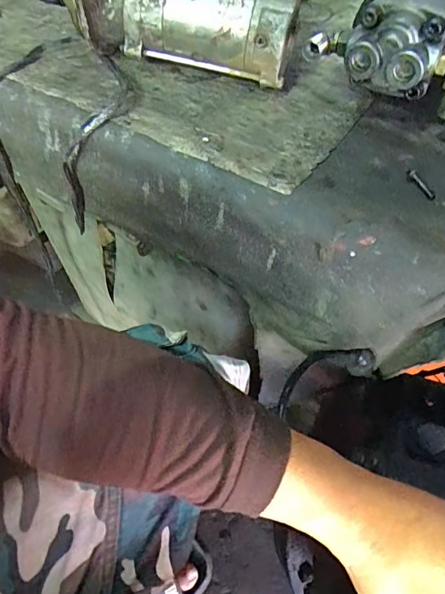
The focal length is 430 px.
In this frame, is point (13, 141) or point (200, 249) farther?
point (13, 141)

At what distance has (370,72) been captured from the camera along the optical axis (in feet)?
1.13

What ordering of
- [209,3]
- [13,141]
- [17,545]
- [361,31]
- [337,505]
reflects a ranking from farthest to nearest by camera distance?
[13,141] → [209,3] → [361,31] → [17,545] → [337,505]

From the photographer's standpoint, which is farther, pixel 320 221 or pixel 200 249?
pixel 200 249

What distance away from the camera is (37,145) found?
0.43 meters

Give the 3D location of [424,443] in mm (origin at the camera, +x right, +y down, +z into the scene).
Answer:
(189, 136, 422)

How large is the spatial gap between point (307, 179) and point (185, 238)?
124mm

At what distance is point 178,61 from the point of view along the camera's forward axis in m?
0.43

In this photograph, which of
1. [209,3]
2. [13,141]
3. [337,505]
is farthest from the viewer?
[13,141]

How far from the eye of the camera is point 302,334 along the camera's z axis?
0.39 meters

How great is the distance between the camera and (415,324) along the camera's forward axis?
1.050ft

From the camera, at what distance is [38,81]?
1.374ft

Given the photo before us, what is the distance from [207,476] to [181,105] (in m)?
0.32

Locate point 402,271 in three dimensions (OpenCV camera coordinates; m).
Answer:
(0.125, -0.018, 0.306)

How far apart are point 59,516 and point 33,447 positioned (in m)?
0.08

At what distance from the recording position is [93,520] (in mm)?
309

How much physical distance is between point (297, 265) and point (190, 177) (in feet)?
0.37

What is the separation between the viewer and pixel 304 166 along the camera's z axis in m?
0.36

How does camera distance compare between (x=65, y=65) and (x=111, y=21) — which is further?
(x=65, y=65)

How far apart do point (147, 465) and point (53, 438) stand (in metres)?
0.06

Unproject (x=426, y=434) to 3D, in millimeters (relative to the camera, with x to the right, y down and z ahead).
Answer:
(191, 128, 422)

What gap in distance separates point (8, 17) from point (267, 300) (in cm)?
49.3

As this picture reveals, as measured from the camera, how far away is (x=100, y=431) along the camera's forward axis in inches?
9.95
